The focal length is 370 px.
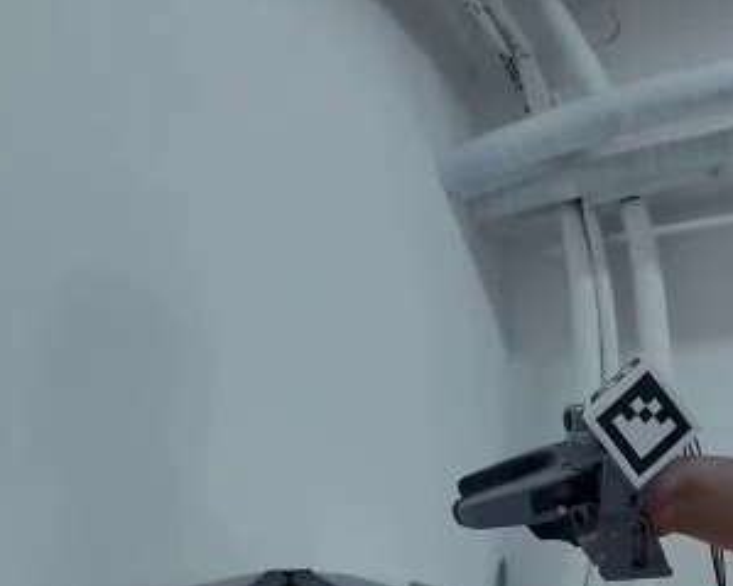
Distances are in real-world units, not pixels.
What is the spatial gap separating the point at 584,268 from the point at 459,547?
0.947m

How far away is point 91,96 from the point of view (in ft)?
1.380

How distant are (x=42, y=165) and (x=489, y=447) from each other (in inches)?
51.87

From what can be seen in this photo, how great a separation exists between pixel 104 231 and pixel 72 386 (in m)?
0.197

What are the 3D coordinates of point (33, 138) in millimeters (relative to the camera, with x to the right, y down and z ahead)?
(-390, -221, 347)

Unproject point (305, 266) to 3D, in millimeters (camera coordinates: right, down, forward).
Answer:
(-106, -49, 654)

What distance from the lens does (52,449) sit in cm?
27.6

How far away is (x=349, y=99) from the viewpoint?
0.929m

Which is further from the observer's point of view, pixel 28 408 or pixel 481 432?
pixel 481 432

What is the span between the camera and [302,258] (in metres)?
0.655

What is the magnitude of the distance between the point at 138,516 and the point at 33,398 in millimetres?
187

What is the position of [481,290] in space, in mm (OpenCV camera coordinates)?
(400, -16, 1319)

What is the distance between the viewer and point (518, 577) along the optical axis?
109.2 cm

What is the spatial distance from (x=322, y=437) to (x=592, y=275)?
40.61 inches

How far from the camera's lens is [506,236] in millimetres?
1620

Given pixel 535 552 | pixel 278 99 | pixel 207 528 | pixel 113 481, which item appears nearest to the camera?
pixel 113 481

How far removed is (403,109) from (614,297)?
86.9 cm

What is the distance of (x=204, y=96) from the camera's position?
576 mm

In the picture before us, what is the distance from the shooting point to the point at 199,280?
1.586 feet

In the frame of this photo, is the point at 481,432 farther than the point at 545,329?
No

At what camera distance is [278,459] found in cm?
50.5

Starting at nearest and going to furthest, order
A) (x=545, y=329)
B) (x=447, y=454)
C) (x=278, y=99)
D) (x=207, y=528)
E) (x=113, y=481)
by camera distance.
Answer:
(x=113, y=481), (x=207, y=528), (x=278, y=99), (x=447, y=454), (x=545, y=329)

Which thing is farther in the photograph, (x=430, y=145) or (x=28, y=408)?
(x=430, y=145)
